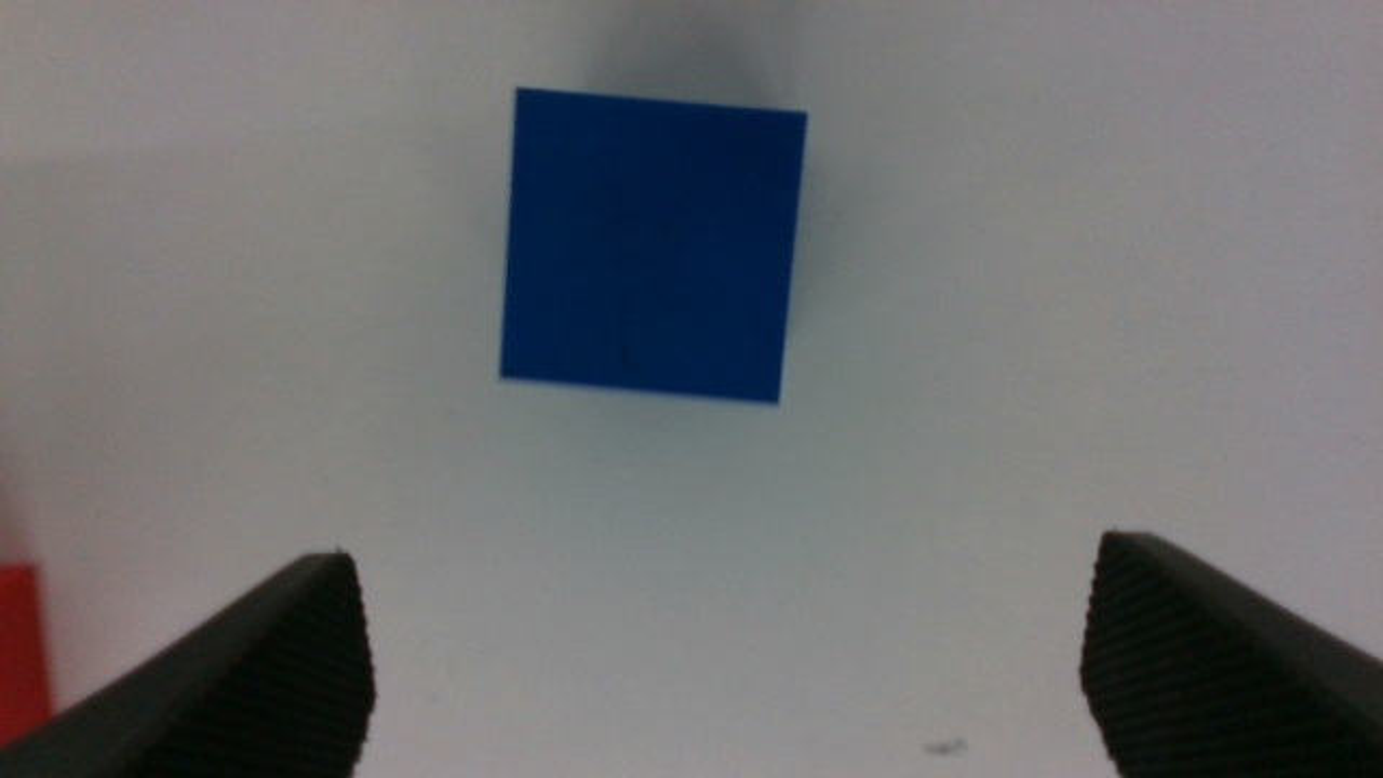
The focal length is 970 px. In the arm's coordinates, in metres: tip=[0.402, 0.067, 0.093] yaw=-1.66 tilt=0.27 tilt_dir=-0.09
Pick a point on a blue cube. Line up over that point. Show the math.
Blue cube: pixel (655, 182)
Spot straight below the gripper: (718, 499)
Error right in the picture ≈ -0.012 m
Error up in the picture ≈ 0.065 m
Picture right, in the arm's axes = (cos(yaw), sin(yaw)) = (cos(-1.66), sin(-1.66)) = (-0.089, -0.996)
Picture up, in the arm's axes = (-sin(yaw), cos(yaw)) = (0.996, -0.089)
Move = error right × picture right + error up × picture up = -0.012 × (-0.089, -0.996) + 0.065 × (0.996, -0.089) = (0.066, 0.006) m
Goal = tip + move = (0.402, 0.067) + (0.066, 0.006) = (0.468, 0.073) m
Length of the move = √(0.066² + 0.006²) = 0.066 m
Lined up to begin with (within 0.02 m)? 0.066 ≥ 0.02, so no
